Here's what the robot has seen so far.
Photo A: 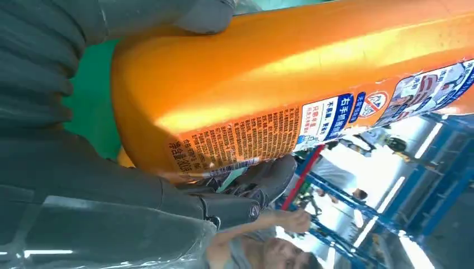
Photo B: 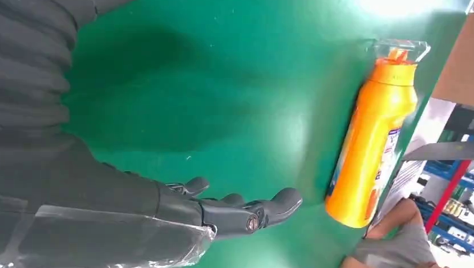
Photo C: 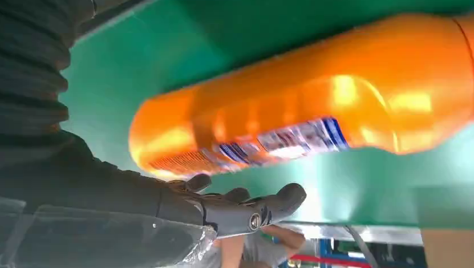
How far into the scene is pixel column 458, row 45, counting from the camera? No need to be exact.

0.1m.

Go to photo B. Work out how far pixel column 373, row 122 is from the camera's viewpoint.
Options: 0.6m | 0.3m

0.3m

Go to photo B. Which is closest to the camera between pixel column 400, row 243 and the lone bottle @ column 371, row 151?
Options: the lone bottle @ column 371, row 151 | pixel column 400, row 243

the lone bottle @ column 371, row 151

